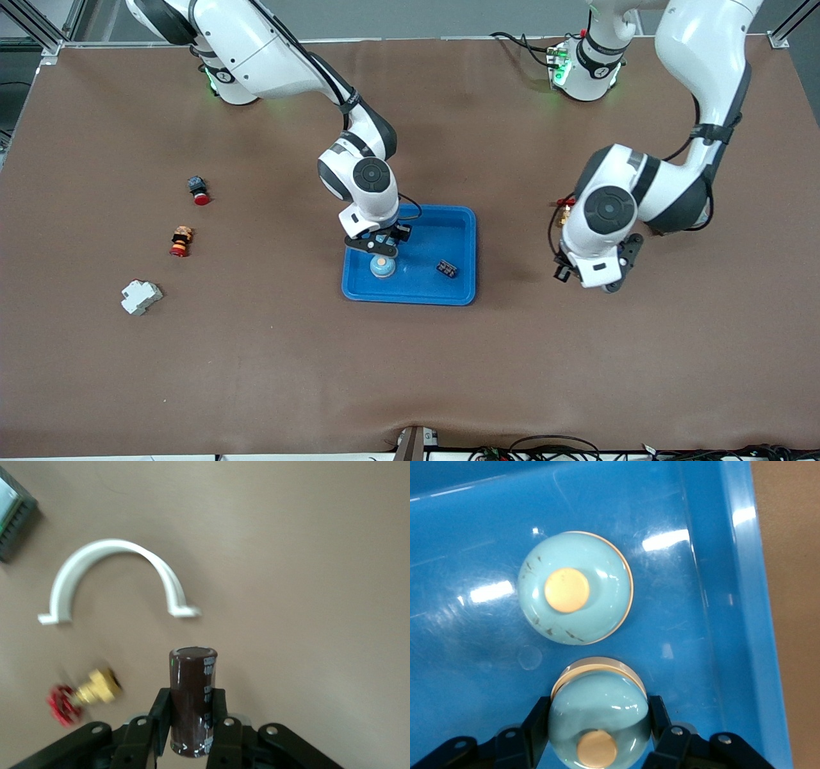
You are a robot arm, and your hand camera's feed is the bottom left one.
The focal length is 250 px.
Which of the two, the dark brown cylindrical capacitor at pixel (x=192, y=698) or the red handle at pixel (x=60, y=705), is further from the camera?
The red handle is further.
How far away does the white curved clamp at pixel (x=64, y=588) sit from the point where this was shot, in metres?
Roughly 0.305 m.
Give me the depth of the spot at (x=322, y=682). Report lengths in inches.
10.6 in from the camera.
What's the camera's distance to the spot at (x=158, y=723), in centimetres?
About 12.4 cm.
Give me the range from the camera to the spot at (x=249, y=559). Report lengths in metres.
The depth is 0.278 m.
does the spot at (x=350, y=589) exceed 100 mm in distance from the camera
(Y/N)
Y
